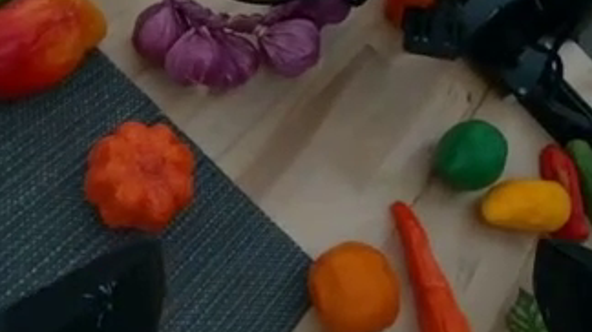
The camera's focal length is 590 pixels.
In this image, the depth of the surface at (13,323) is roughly 70 millimetres.
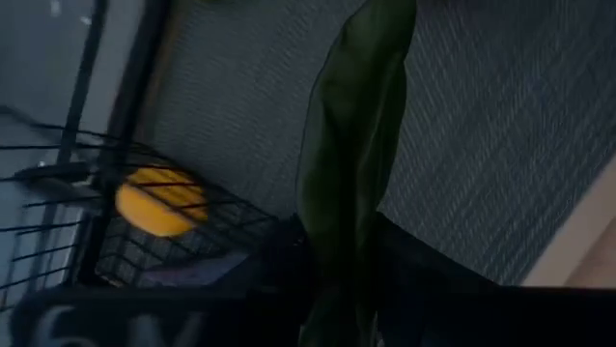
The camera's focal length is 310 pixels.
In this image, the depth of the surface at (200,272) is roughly 295 millimetres.
